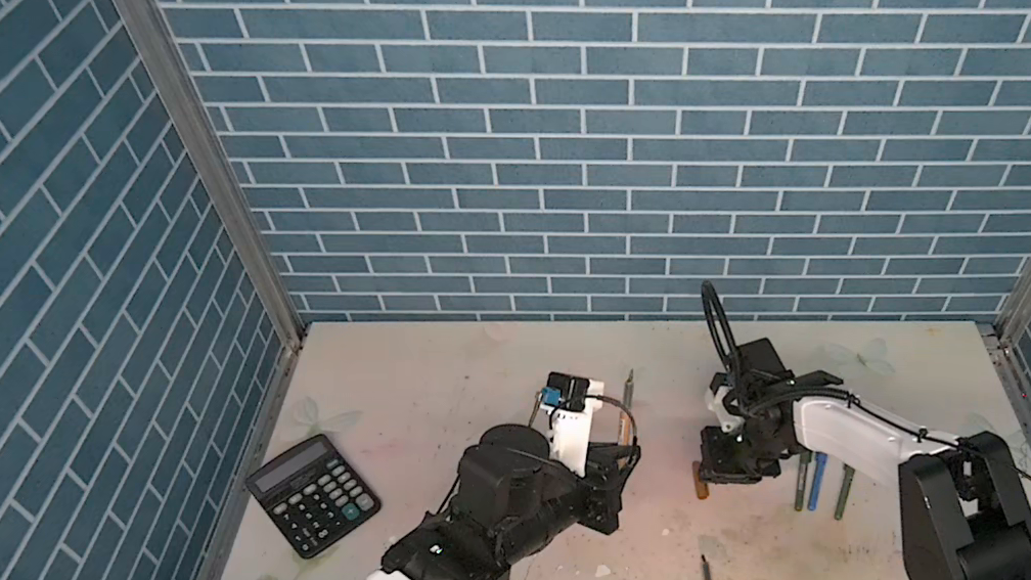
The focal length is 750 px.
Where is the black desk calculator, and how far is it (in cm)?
(310, 492), 100.7 cm
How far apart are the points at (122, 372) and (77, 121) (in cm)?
26.9
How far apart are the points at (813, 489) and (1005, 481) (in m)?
0.438
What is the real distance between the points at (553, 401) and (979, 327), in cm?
89.0
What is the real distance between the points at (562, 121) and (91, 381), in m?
0.622
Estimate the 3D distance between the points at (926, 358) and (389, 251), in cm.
86.9
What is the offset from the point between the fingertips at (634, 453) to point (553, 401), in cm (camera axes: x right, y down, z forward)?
-7.3, -5.5, -11.3
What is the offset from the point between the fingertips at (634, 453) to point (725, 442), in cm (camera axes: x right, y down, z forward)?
11.5, -0.2, 15.9
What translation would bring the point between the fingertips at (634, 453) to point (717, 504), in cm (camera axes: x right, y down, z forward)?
11.7, 9.0, 25.4
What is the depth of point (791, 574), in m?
0.968
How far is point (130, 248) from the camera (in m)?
0.864
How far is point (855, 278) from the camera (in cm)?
119.3
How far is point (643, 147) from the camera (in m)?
1.016
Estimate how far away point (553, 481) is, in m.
0.678
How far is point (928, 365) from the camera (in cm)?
121.6
